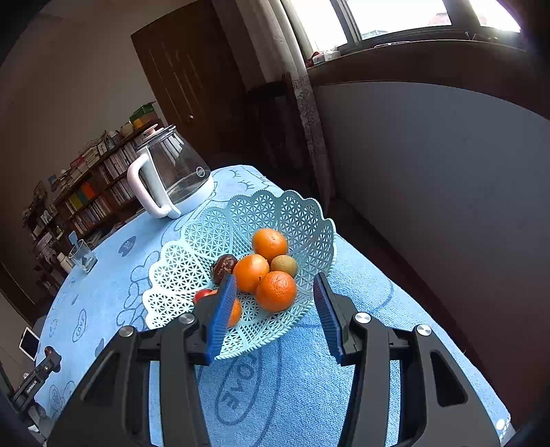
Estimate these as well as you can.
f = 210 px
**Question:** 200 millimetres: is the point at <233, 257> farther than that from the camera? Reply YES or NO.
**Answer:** YES

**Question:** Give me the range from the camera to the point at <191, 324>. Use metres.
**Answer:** 0.074 metres

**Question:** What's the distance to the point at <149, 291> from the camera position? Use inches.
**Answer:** 7.9 inches

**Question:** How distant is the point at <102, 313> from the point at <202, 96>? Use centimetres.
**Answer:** 189.1 centimetres

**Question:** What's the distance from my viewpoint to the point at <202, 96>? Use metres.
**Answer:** 1.576 metres

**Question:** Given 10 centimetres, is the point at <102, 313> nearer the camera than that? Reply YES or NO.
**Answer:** NO

